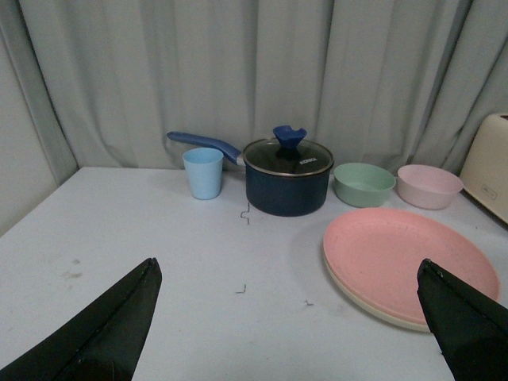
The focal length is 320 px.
Is the pink plate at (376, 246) on the left or right of the gripper as seen in the photo? Tell me briefly.
right
Given the gripper's current pointing direction, how far ahead of the fingertips is the pink plate? Tell me briefly.
Something like 30.8 cm.
